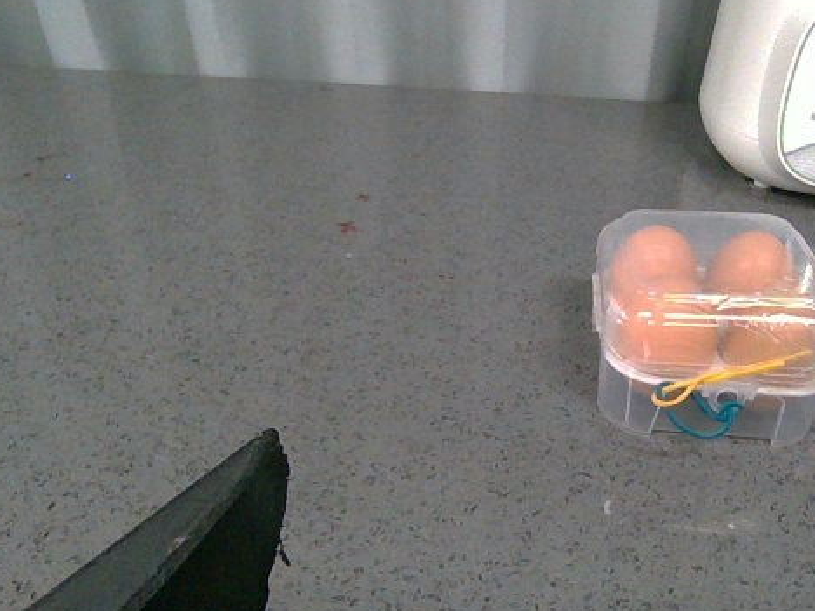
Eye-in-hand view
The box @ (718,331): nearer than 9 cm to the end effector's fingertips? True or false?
False

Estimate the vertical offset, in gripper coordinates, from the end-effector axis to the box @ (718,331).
Down 7.6 cm

